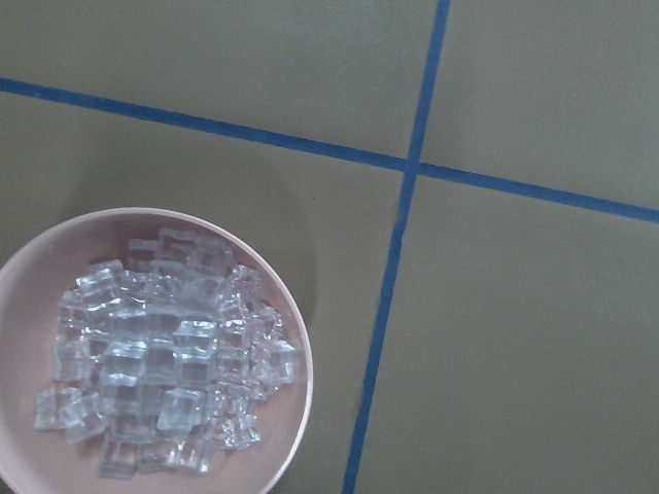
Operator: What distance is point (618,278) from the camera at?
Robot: That's 15.5 in.
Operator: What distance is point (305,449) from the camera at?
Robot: That's 15.3 in.
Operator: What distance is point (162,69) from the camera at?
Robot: That's 14.3 in.
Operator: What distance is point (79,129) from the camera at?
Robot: That's 14.3 in.
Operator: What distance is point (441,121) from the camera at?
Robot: That's 14.9 in.
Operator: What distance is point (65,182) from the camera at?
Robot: That's 14.4 in.
